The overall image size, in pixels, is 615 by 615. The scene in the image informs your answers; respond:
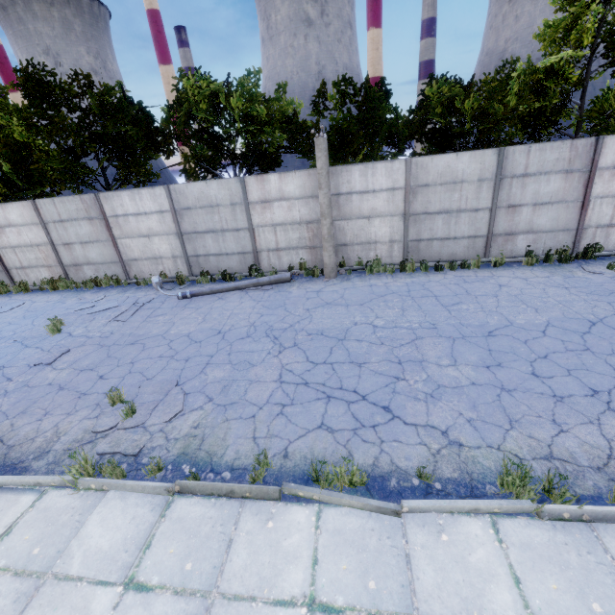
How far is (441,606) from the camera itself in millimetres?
2904

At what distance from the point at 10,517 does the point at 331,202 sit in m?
10.1

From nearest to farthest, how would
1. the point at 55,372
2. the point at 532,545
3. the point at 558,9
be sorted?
the point at 532,545
the point at 55,372
the point at 558,9

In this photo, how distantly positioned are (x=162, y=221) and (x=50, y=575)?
11.4 m

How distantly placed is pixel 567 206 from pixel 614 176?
4.70ft

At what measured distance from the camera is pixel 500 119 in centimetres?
1146

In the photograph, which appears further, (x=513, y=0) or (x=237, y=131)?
(x=513, y=0)

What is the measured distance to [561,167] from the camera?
10.0 m

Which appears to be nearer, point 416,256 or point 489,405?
point 489,405

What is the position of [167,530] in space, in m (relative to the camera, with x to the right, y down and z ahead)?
(-1.72, 2.76, 3.79)

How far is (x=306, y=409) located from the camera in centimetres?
542

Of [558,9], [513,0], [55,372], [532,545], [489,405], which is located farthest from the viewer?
[513,0]

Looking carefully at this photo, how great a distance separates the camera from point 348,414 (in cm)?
522

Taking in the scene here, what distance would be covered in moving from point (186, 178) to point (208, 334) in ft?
38.6

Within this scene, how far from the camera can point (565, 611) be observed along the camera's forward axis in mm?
2789

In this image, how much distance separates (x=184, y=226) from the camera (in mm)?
12383

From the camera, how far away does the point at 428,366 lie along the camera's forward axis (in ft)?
20.2

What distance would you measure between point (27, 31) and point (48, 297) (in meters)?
95.7

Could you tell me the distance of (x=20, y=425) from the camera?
5.83m

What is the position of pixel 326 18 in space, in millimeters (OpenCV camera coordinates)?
(3719, -57312, 61031)

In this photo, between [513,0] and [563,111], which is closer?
[563,111]

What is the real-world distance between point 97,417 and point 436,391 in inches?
248

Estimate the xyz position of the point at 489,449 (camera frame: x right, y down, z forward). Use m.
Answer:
(2.58, 2.01, 4.35)
